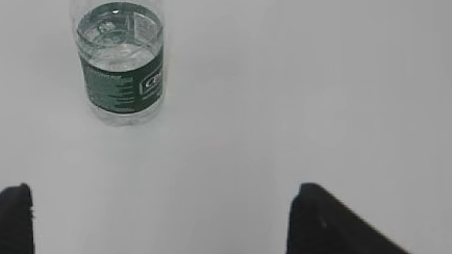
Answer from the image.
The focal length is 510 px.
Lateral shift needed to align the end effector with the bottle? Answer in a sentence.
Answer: The off-center distance of the bottle from the gripper centerline is 2.1 centimeters left.
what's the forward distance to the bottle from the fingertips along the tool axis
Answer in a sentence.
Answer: Along the tool axis, the bottle sits beyond the tool tip by 19.3 centimeters.
